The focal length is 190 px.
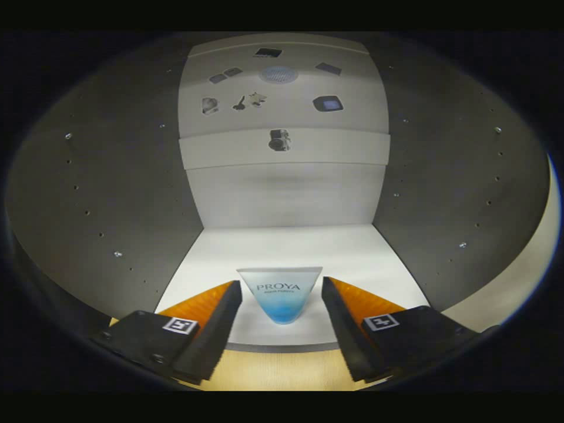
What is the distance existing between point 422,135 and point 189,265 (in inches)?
16.73

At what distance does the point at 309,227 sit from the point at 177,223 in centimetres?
25.9

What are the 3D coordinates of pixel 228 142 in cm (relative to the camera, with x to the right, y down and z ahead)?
(-9.3, -14.0, 31.0)

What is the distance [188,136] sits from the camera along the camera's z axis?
300mm

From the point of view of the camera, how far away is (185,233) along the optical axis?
0.33m

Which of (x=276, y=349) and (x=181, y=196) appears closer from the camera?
(x=276, y=349)

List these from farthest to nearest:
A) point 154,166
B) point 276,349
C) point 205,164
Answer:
1. point 205,164
2. point 154,166
3. point 276,349

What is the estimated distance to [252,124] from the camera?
0.30 metres

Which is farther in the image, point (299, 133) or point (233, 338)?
point (299, 133)

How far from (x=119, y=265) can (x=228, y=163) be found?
26.2 centimetres

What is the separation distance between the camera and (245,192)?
1.184 ft

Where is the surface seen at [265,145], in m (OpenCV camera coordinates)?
(-0.029, -0.132, 0.316)

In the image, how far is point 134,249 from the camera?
0.19 meters

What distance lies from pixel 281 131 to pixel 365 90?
183 mm

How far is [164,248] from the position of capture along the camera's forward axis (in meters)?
0.26

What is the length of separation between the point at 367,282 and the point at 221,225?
311mm

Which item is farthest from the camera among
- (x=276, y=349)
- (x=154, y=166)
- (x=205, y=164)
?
(x=205, y=164)

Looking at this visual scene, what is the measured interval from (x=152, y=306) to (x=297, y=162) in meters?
0.36

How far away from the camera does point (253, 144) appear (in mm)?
314

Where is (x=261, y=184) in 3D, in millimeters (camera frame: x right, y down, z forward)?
(-38, -58, 353)

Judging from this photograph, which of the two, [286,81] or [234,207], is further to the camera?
[234,207]

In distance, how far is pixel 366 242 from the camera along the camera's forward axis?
336 millimetres

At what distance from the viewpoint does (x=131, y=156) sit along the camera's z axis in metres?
0.19
